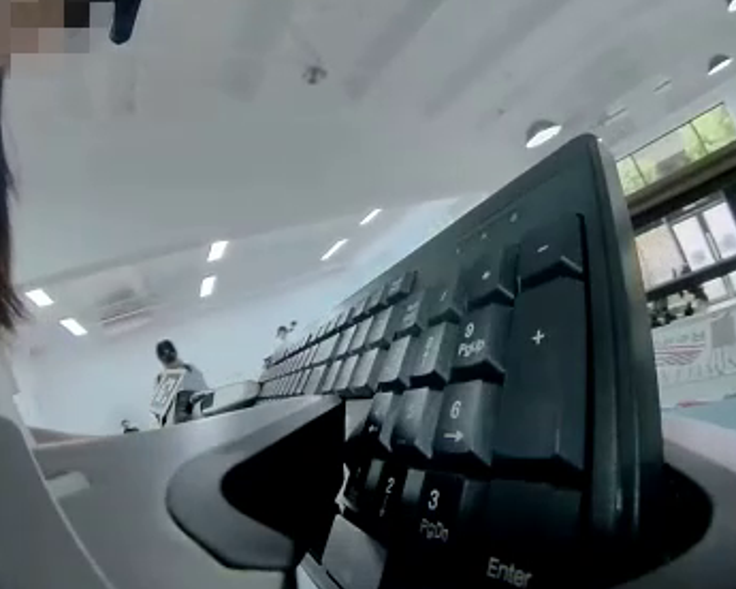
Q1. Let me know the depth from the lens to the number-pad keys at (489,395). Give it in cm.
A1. Approx. 8.4 centimetres.

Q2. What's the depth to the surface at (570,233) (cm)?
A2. Approx. 8.2 centimetres.

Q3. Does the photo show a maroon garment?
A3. No.

